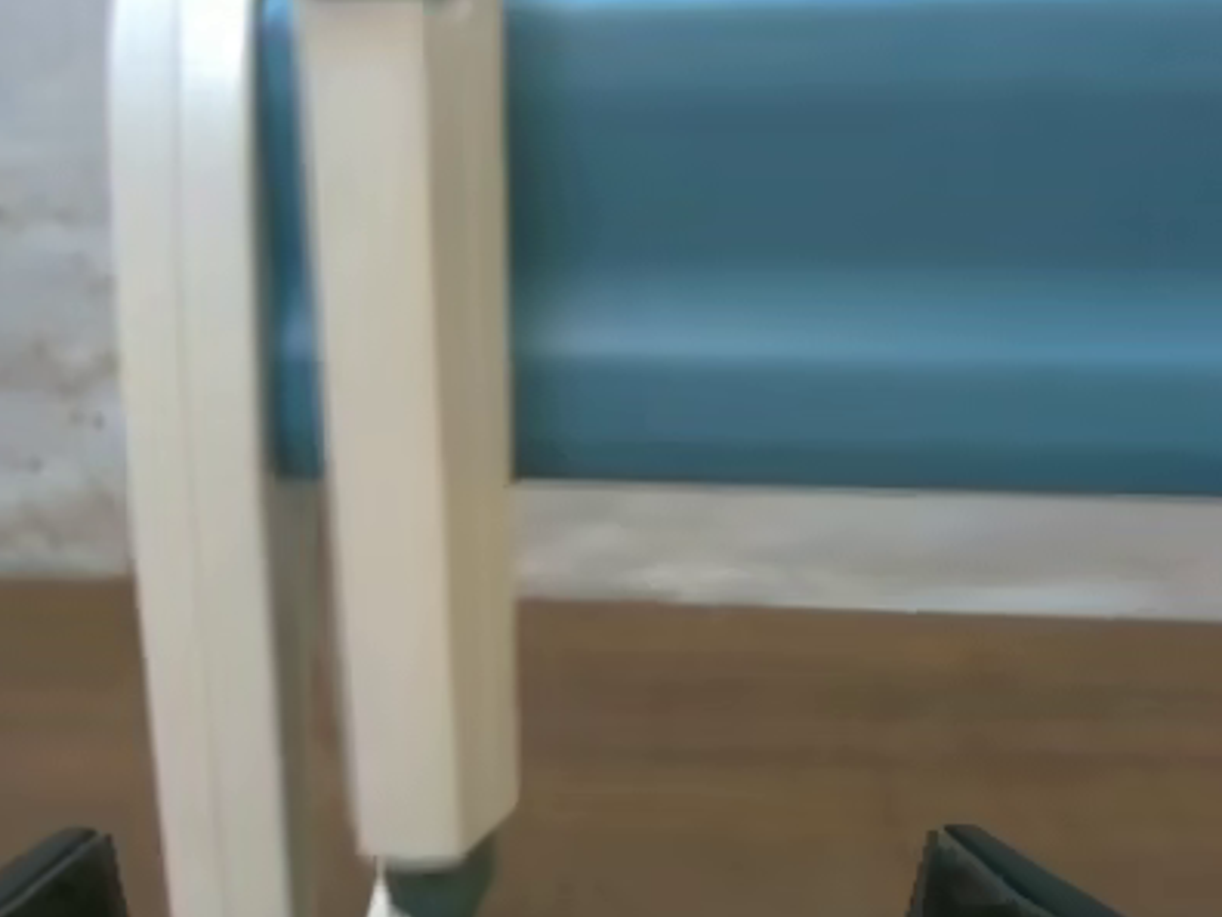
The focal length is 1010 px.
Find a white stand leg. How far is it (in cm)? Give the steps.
Location: (223, 538)
Endpoints: (132, 527), (311, 514)
Apparent size = √((311 − 132)² + (527 − 514)²) = 179 px
Actual size ≈ 2.7 cm
Depth = focal length × actual size ÷ apparent size = 1010 × 2.7 ÷ 179 = 15.2 cm
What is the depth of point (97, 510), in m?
0.499
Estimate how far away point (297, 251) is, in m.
0.146
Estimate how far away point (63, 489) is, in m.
0.496
